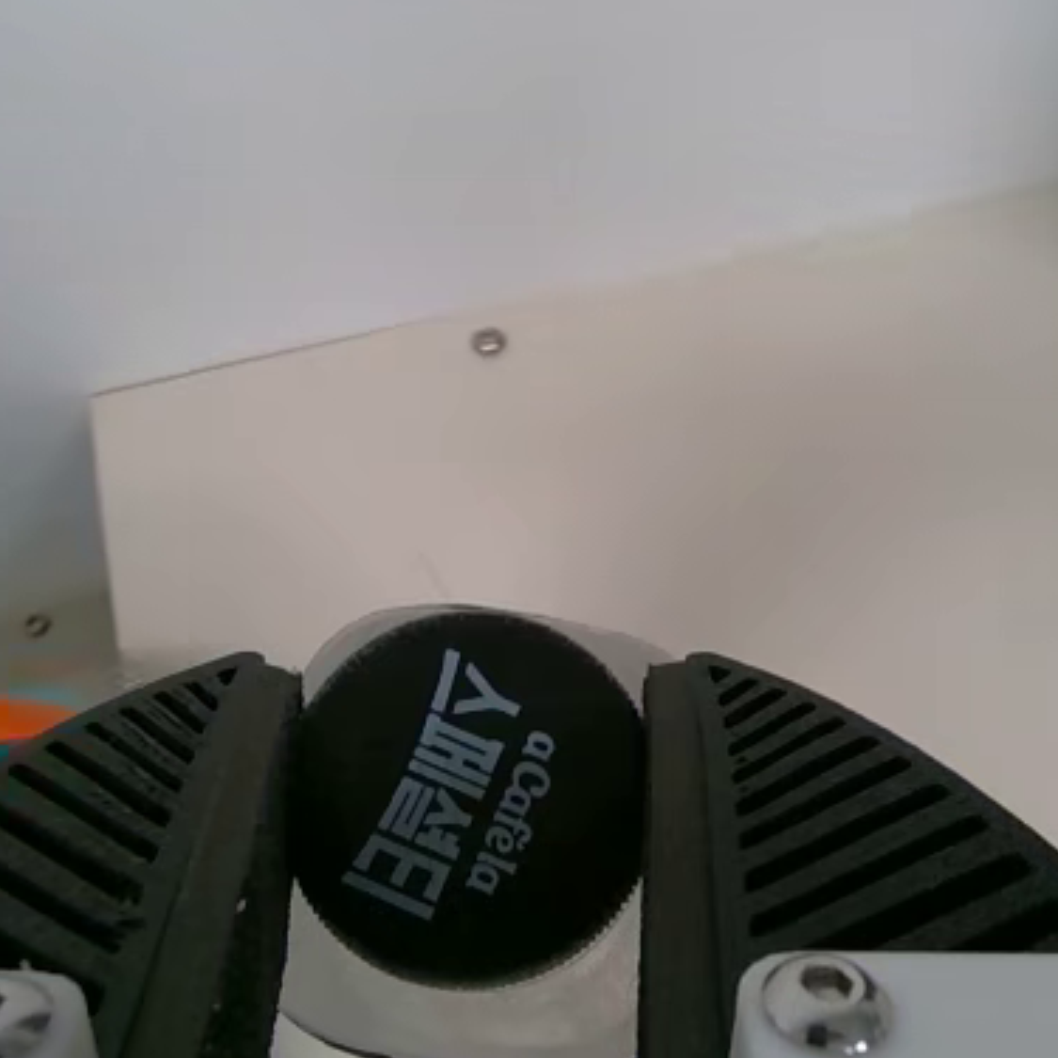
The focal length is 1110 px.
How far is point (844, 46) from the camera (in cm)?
40.4
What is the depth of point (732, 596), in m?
0.424
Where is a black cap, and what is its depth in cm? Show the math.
Location: (466, 825)
Opposite edges: (465, 613), (465, 983)
Span in the image = 983 - 613 = 370 px
Physical span ≈ 3.7 cm
Distance = focal length · physical span / span in the image = 1110 · 3.7 / 370 = 11.1 cm
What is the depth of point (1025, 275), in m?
0.487
